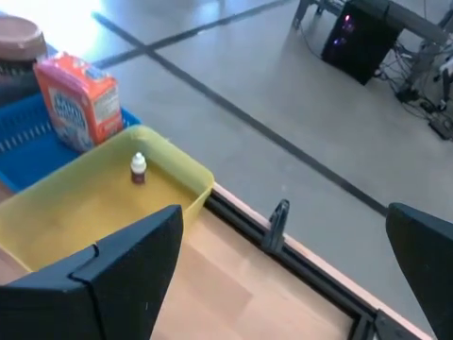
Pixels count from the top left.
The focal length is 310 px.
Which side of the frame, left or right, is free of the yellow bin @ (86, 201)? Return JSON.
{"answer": "right"}
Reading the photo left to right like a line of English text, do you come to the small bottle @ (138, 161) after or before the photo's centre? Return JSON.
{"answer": "before"}
